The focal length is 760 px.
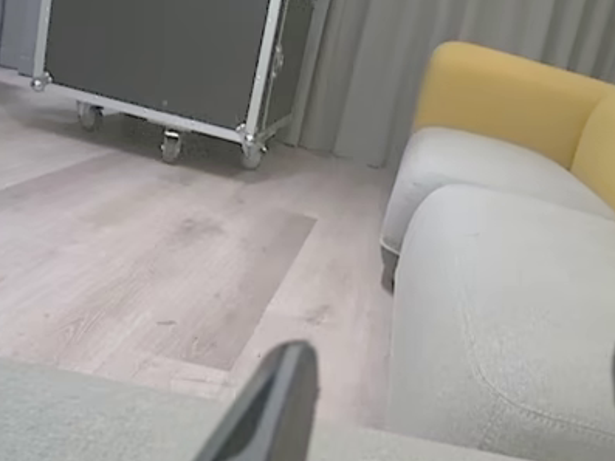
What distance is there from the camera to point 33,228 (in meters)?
1.789

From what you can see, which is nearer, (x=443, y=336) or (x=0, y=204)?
(x=443, y=336)

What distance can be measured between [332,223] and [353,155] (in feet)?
4.428

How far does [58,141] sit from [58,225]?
2.815 ft

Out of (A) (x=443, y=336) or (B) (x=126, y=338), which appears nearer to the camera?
(A) (x=443, y=336)

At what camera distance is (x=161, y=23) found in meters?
2.595

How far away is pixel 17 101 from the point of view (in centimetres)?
311.1

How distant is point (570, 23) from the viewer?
3.490 meters

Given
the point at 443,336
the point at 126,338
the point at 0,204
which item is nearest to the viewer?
the point at 443,336

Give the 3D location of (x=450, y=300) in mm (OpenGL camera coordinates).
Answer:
(167, -82, -881)

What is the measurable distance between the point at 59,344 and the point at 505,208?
0.780 m

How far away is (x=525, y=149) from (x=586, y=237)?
142.7cm

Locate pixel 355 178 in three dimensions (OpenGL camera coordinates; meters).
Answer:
(0.204, 0.216, -3.228)

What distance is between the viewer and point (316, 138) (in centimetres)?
372.7

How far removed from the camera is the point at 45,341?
1.276 metres

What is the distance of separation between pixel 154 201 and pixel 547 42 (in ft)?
7.124

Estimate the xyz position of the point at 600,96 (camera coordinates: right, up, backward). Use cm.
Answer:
(106.0, 49.8, -268.0)

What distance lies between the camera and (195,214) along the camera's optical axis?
217.7 centimetres

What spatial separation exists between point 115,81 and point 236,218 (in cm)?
73.7

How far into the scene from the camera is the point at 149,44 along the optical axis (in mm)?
2617

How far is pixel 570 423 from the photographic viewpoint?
59.8 cm

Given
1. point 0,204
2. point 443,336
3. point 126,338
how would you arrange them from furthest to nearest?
point 0,204, point 126,338, point 443,336
